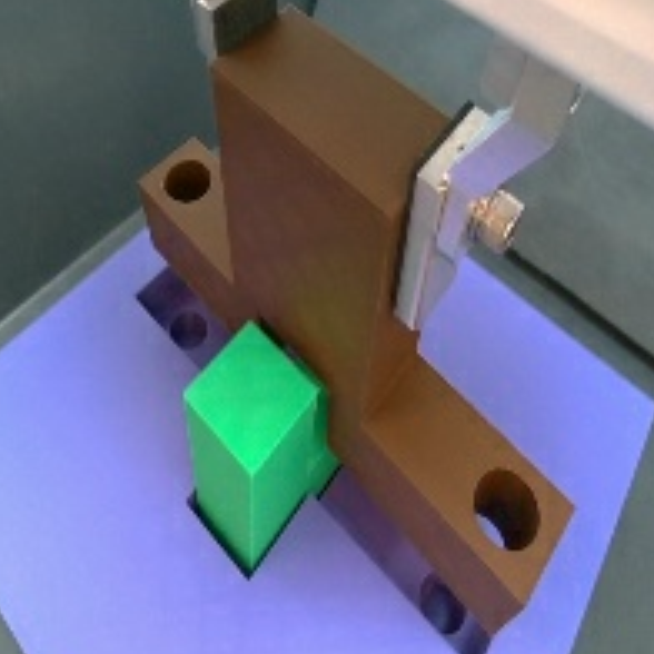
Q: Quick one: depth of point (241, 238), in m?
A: 0.161 m.
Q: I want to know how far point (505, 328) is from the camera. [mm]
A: 255 mm.
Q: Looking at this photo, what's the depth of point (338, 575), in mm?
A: 190 mm.
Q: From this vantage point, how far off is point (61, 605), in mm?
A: 172 mm.
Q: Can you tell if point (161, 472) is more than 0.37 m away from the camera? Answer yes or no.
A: No.
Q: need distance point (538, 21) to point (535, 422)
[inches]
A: 7.2 in.
